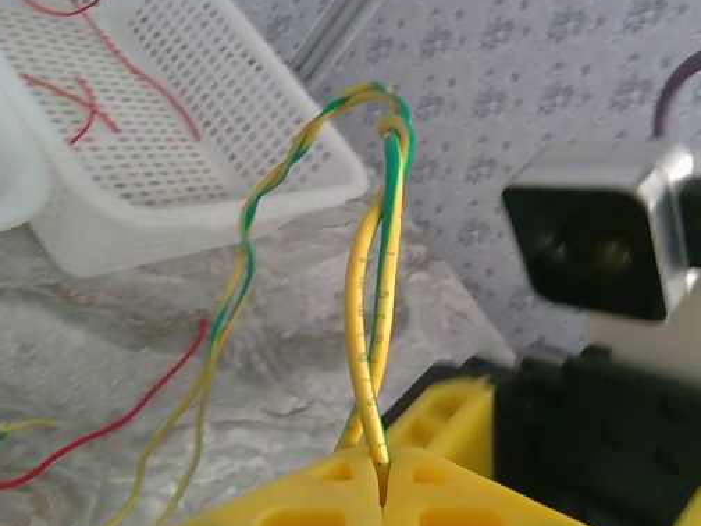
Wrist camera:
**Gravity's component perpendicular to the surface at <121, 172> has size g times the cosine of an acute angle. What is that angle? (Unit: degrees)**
2

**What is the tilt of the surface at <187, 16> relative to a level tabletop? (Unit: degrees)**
76

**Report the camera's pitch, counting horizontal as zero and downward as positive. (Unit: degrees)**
31

